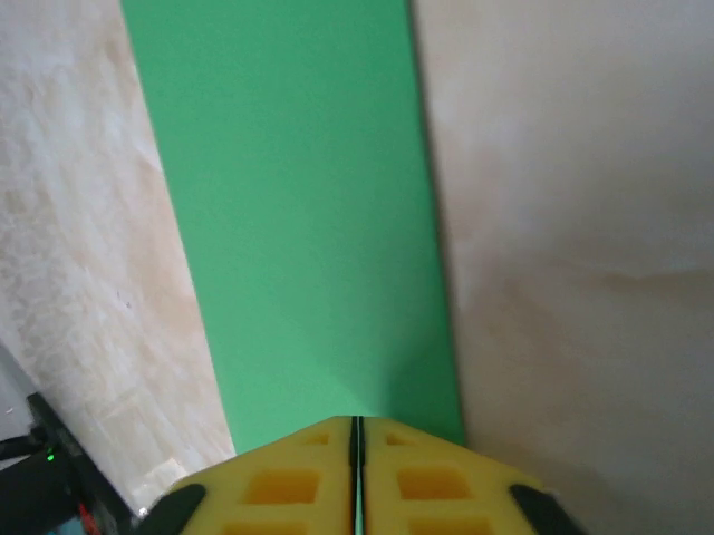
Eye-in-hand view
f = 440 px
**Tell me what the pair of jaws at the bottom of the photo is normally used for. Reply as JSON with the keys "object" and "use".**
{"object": "gripper jaws", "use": "grasping and holding objects"}

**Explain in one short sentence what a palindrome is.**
A palindrome is a word or phrase that reads the same forwards and backwards.

**how far left or right do the fingers have to go to be in line with the spot at (296, 224)**
It's 0.6 in left.

**how far forward must the claw go to be level with the spot at (296, 224)**
The spot at (296, 224): 1.1 in.

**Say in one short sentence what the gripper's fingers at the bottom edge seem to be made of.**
They seem to be made of plastic.

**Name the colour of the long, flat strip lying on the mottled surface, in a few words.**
Bright green.

